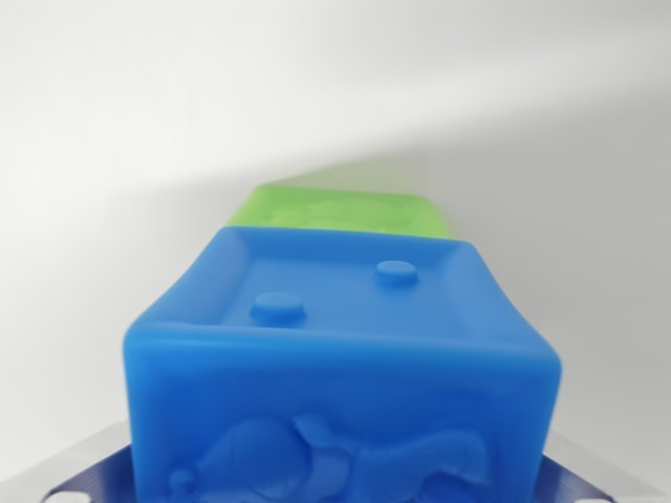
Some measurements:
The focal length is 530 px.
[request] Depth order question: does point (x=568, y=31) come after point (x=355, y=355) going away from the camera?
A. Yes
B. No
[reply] A
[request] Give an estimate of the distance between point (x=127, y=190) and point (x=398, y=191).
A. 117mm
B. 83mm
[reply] B
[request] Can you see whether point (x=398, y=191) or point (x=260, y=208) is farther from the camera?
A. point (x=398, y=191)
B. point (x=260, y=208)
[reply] A
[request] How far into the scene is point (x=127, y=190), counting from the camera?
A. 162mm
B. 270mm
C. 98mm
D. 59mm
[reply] A
